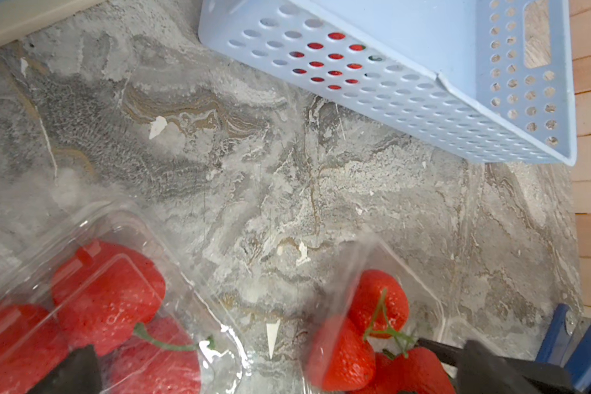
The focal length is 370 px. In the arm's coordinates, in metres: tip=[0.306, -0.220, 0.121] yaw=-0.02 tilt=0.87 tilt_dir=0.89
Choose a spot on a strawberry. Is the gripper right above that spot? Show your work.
Strawberry: at (106, 289)
Where the gripper would land: (167, 304)
Error right in the picture: about -0.025 m
Error up in the picture: about 0.008 m
Picture right, in the arm's axes = (cos(yaw), sin(yaw)) = (cos(-0.02), sin(-0.02)) = (1.000, -0.020)
Picture up, in the arm's axes = (-sin(yaw), cos(yaw)) = (0.020, 1.000)
Move = error right * picture right + error up * picture up = -0.025 * (1.000, -0.020) + 0.008 * (0.020, 1.000) = (-0.025, 0.009) m
Goal = tip + move = (0.306, -0.220) + (-0.025, 0.009) = (0.281, -0.211) m
Distance to move = sqrt((-0.025)^2 + 0.009^2) = 0.027 m
Lined up (within 0.02 m)? 0.027 >= 0.02, so no
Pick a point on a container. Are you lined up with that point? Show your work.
Container: at (401, 1)
Where the gripper would land: (167, 304)
Error right in the picture: about 0.208 m
Error up in the picture: about 0.209 m
Picture right, in the arm's axes = (cos(yaw), sin(yaw)) = (cos(-0.02), sin(-0.02)) = (1.000, -0.020)
Picture up, in the arm's axes = (-sin(yaw), cos(yaw)) = (0.020, 1.000)
Move = error right * picture right + error up * picture up = 0.208 * (1.000, -0.020) + 0.209 * (0.020, 1.000) = (0.212, 0.205) m
Goal = tip + move = (0.306, -0.220) + (0.212, 0.205) = (0.518, -0.015) m
Distance to move = sqrt(0.212^2 + 0.205^2) = 0.295 m
Lined up (within 0.02 m)? 0.295 >= 0.02, so no
